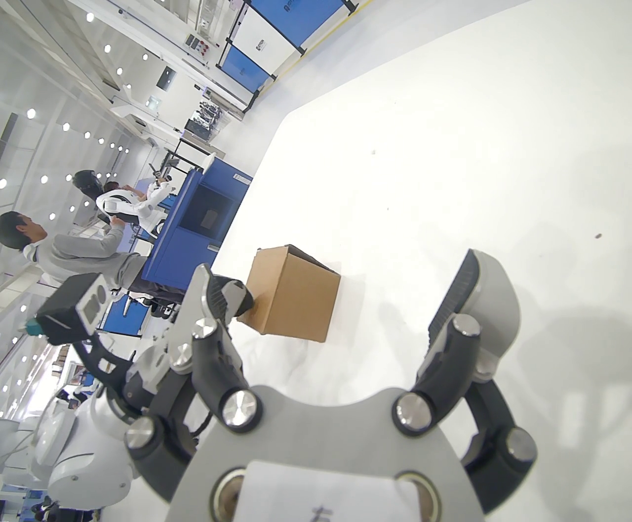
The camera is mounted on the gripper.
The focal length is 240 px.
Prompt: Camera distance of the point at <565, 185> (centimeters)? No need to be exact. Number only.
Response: 16

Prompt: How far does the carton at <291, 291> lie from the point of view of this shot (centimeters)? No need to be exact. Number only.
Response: 24

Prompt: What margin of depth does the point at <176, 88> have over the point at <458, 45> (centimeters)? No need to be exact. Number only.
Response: 428

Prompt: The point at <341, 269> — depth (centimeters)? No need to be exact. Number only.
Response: 29

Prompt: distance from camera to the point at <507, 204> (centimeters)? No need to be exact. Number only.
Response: 18

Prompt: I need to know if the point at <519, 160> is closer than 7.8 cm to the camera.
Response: No

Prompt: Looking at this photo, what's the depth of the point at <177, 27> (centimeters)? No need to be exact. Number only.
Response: 385

